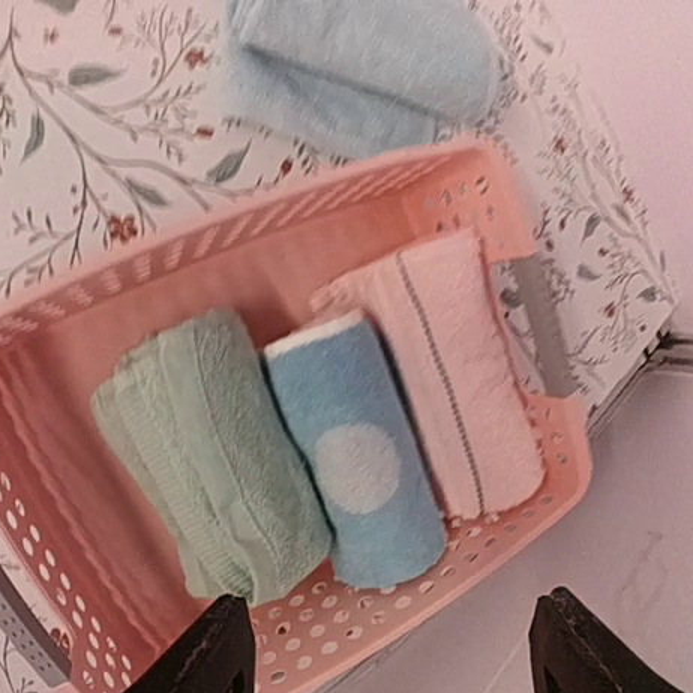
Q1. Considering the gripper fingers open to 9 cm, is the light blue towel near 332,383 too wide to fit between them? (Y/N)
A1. N

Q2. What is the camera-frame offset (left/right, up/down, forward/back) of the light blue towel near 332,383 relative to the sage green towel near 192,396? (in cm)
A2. Right by 5.4 cm, up by 0.4 cm and forward by 3.4 cm

